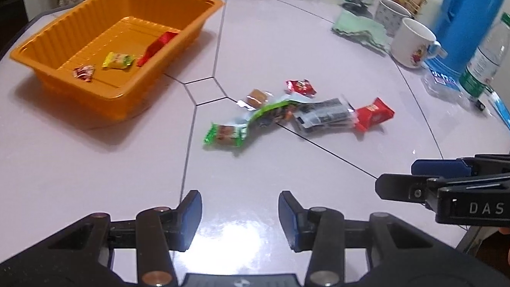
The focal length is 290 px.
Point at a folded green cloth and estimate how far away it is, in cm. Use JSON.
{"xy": [361, 28], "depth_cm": 56.1}
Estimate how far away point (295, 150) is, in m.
0.342
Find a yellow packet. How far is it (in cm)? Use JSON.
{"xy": [117, 61], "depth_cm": 37.8}
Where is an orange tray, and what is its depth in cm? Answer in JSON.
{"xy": [56, 53], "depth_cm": 36.0}
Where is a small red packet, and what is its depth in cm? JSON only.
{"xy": [300, 87], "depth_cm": 39.7}
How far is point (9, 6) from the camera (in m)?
1.843
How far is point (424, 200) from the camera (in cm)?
15.5
